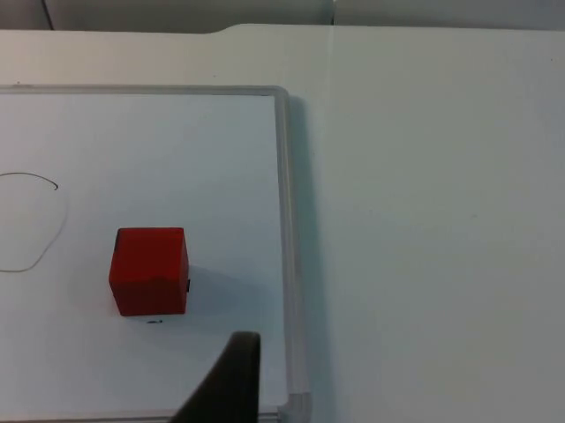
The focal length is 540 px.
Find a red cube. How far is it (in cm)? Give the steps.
Location: (148, 270)
Endpoints: (149, 227), (149, 315)
Size in pixels = 315 - 227 = 88 px
True size ≈ 6.7 cm
Distance = focal length * true size / size in pixels = 540 * 6.7 / 88 = 41.1 cm
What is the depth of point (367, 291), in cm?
44.6
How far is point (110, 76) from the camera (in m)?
0.641
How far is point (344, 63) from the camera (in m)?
0.674
